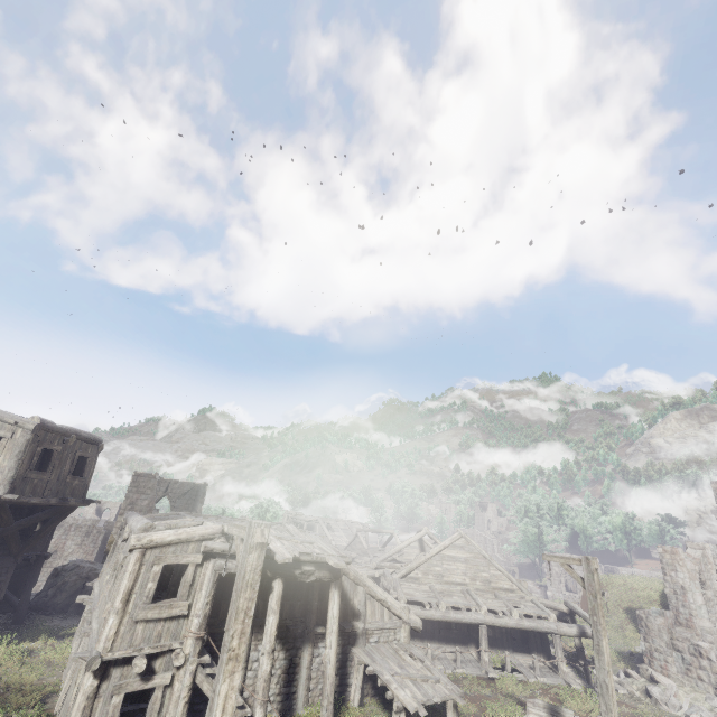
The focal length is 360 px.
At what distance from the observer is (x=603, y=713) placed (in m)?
8.97

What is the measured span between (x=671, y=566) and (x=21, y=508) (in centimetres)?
3734

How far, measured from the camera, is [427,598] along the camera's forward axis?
2016 centimetres

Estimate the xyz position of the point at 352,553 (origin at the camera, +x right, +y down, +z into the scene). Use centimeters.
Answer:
(-75, 2387, 4378)

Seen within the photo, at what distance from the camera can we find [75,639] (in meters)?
14.4

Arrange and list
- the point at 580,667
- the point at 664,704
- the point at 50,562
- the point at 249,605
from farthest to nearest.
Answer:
1. the point at 50,562
2. the point at 580,667
3. the point at 664,704
4. the point at 249,605

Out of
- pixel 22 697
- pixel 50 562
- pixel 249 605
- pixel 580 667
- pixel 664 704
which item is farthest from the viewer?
pixel 50 562

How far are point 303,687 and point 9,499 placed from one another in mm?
13021

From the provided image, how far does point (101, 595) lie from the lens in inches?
501

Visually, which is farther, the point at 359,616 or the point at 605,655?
the point at 359,616

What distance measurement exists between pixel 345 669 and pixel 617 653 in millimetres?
19904

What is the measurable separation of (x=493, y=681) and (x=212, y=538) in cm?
1683

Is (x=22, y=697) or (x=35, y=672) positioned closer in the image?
(x=22, y=697)

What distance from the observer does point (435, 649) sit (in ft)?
65.0

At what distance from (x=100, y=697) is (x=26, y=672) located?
25.6 ft

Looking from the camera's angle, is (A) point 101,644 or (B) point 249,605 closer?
(B) point 249,605

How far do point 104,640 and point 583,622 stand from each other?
34549mm

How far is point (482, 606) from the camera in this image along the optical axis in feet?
64.4

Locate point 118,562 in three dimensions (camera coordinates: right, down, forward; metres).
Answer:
(-8.08, 6.87, 12.05)

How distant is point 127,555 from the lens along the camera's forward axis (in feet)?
34.2

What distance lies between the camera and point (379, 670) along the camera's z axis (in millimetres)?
13180

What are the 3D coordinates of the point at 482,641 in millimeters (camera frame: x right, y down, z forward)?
(6556, 14980, 18984)

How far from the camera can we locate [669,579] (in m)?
23.2
